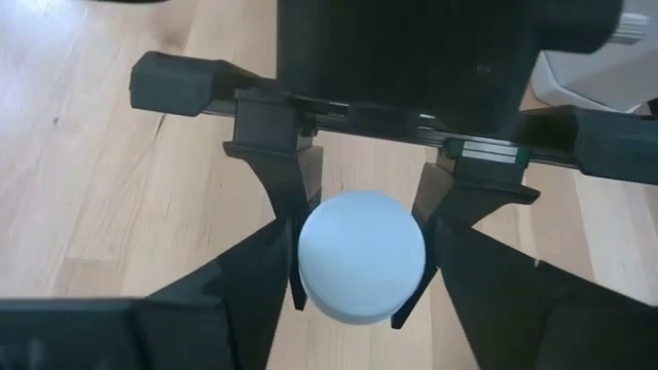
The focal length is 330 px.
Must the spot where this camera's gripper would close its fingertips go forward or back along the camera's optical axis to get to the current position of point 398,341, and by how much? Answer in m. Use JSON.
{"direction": "forward", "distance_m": 0.139}

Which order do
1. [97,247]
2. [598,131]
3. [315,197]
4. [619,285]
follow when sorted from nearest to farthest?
[598,131], [315,197], [97,247], [619,285]

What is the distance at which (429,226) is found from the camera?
127mm

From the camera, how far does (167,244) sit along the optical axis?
25.7cm

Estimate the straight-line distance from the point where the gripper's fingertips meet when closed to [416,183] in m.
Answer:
0.198

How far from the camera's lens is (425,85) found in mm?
62

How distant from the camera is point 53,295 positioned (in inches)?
9.37

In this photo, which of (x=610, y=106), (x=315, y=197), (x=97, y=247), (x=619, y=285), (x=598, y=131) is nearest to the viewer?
(x=598, y=131)

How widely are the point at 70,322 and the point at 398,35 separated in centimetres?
6.1

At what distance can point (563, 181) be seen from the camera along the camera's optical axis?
0.307 meters

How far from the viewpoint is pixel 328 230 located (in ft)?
0.329

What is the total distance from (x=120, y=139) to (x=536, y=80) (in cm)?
39.6

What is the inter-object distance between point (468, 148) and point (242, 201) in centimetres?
19.8

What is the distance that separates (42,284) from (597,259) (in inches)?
17.39

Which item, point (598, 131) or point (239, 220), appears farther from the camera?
point (239, 220)

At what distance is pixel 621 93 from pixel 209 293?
381 mm

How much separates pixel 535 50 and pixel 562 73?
32.0 cm

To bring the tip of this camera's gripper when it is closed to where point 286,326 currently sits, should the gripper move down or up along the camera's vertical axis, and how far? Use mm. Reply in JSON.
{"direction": "down", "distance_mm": 86}

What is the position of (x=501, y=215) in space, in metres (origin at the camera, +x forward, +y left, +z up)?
(0.291, -0.152, -0.027)

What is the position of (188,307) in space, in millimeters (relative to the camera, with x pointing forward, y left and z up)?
(50, 21, -19)

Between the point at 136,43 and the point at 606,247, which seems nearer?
the point at 606,247

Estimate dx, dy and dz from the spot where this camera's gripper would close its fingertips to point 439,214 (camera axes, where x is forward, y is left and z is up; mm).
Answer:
(16, -31, 7)

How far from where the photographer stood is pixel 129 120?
0.290 metres

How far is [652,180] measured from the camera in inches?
4.02

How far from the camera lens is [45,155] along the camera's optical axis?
27.3 centimetres

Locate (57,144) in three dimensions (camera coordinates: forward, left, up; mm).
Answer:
(277, 227, 34)

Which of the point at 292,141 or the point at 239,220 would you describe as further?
the point at 239,220
